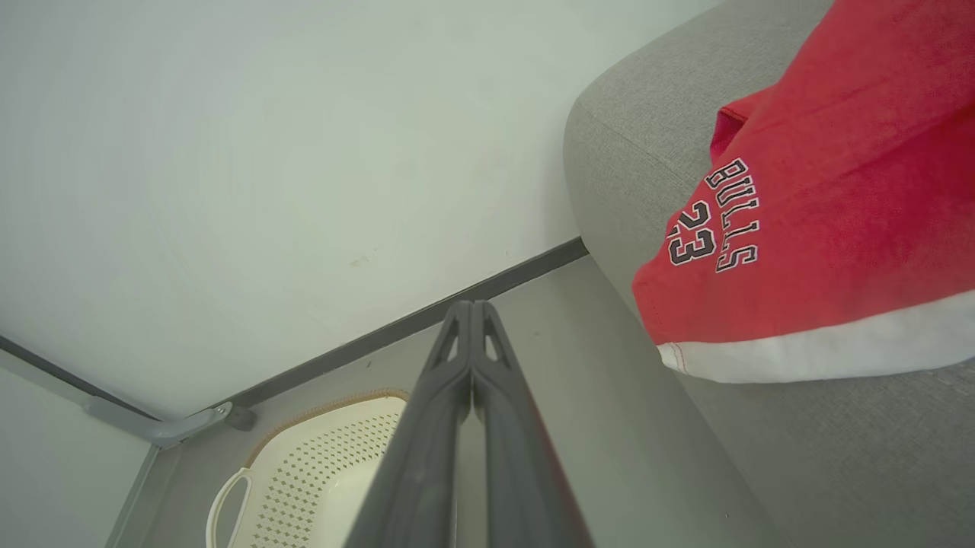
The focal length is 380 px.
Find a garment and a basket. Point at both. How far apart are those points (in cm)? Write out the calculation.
Garment: at (803, 284), depth ≈ 17.9 cm
Basket: at (306, 473), depth ≈ 61.2 cm
Difference in the image plane ≈ 53.8 cm
Depth difference = 61.2 − 17.9 = 43.3 cm
Distance = √(difference in the image plane² + depth difference²) = √(53.8² + 43.3²) = 69.1 cm
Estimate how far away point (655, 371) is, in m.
0.54
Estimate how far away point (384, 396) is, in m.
0.53
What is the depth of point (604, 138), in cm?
38.1
